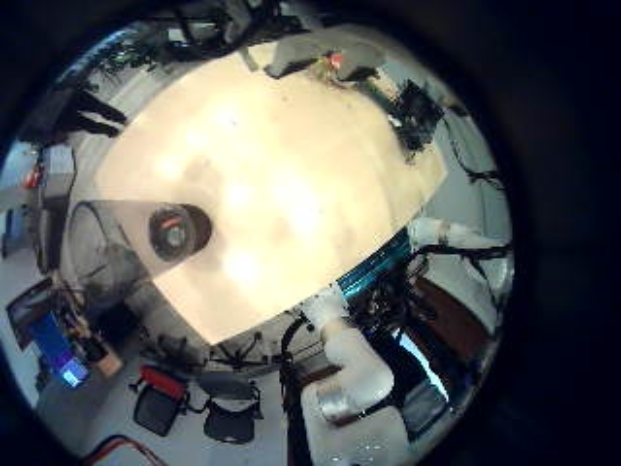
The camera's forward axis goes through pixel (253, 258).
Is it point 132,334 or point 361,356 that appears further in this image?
point 132,334

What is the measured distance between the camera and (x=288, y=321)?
4.268ft

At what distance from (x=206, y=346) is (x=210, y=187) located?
65.86 inches

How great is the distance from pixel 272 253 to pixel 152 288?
1.455 m

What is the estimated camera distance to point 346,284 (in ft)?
1.366

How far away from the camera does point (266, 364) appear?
133.9 cm

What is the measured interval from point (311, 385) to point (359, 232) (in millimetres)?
369

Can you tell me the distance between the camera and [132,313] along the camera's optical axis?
1.399 metres

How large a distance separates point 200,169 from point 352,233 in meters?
0.398

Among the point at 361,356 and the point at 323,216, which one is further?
the point at 323,216

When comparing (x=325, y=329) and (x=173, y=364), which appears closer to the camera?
(x=325, y=329)

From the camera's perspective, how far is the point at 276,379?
50.44 inches

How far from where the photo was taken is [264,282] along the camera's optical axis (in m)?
0.366

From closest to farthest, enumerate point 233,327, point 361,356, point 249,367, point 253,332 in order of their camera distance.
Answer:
point 361,356 → point 233,327 → point 253,332 → point 249,367

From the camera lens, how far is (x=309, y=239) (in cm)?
32.8

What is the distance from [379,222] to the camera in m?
0.299

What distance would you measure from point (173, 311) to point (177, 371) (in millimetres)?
974

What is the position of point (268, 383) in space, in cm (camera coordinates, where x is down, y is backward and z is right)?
(138.7, -128.0, 17.5)

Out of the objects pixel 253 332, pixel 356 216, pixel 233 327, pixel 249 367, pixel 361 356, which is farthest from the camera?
pixel 249 367

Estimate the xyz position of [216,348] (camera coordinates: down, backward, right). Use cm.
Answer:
(102.2, -144.8, -41.2)

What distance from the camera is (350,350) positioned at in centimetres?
21.9

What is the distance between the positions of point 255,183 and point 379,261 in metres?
0.456

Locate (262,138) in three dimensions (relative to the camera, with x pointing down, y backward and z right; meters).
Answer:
(-0.271, -0.269, 0.023)
